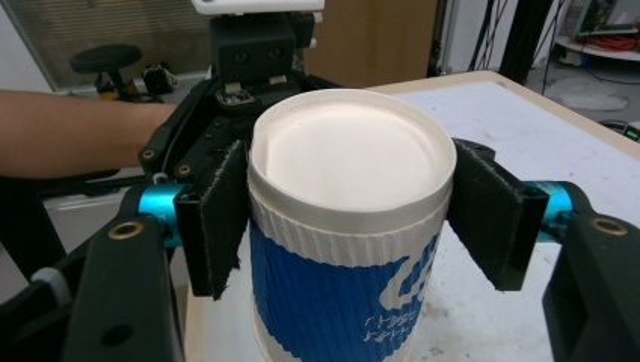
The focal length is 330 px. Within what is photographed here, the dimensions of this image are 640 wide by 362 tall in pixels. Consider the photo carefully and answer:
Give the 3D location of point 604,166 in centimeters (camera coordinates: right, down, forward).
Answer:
(33.7, -1.6, 38.6)

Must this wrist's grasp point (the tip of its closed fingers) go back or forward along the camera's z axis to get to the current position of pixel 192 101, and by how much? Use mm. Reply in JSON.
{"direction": "forward", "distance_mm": 65}

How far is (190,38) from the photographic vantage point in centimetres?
234.4

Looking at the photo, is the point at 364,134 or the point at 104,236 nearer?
the point at 104,236

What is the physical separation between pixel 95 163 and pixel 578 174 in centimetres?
51.4

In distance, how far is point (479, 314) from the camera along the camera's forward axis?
0.250 m

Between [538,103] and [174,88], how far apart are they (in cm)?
240.9

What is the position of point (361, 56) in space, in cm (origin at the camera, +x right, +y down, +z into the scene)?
(23.5, -70.0, 185.0)

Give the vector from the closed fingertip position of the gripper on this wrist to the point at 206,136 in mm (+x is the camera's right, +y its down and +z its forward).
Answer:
(-66, -29, 53)

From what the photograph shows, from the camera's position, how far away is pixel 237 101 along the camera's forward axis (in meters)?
0.181

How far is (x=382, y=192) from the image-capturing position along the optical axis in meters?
0.077

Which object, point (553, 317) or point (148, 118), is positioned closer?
point (553, 317)

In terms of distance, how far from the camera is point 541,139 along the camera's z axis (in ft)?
1.440

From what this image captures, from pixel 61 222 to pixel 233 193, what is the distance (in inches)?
63.14

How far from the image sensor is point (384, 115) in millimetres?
102

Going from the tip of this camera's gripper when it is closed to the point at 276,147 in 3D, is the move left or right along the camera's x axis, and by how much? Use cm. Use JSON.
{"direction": "left", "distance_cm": 2.0}

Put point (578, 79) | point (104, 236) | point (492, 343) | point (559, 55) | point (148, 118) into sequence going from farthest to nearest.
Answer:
point (559, 55) → point (578, 79) → point (148, 118) → point (492, 343) → point (104, 236)

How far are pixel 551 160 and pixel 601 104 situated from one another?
2038mm

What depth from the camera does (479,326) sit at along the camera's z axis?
0.242m

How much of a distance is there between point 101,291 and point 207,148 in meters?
0.118

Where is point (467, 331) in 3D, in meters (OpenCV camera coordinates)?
(0.108, 0.111, 0.240)

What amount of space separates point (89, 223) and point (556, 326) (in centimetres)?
156.9

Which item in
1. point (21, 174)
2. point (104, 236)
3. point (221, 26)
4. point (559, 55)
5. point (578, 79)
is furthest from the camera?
point (559, 55)

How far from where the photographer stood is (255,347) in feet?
0.788

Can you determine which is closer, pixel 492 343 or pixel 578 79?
pixel 492 343

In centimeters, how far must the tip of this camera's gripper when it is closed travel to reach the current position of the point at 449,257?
22.0

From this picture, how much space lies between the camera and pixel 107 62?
185.4 centimetres
